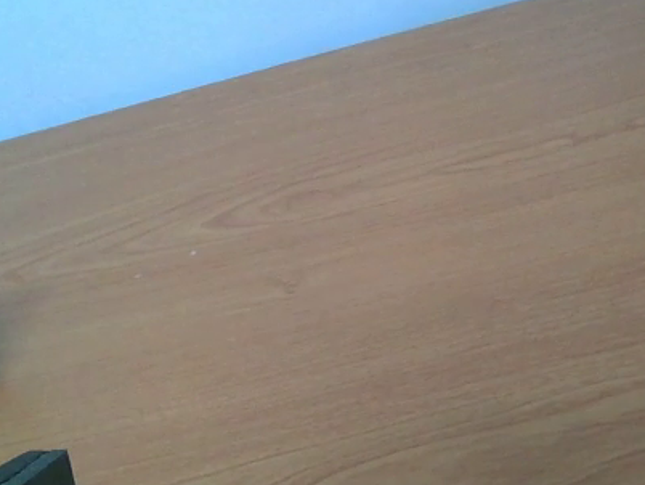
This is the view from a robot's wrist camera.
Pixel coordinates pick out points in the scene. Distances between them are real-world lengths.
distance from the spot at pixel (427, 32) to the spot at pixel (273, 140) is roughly 17.1 cm
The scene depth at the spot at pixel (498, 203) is 35.4 cm.
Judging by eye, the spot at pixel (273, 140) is 46.6 cm from the camera.
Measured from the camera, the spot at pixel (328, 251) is 36.1 cm away.
